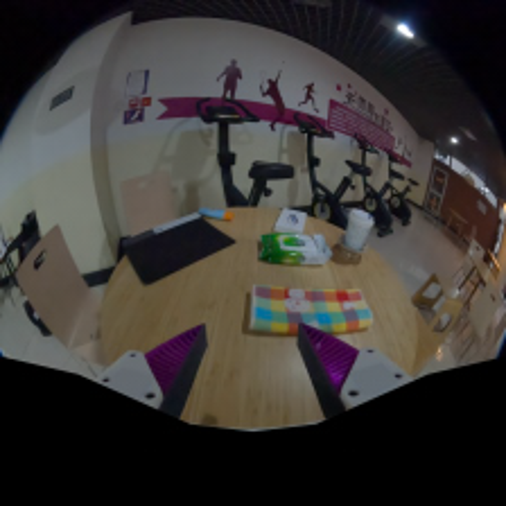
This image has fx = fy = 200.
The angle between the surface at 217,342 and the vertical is 90°.
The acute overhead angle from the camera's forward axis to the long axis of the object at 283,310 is 88°.
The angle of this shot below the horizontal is 35°.
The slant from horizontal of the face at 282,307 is 3°.
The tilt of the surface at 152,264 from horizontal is 4°.
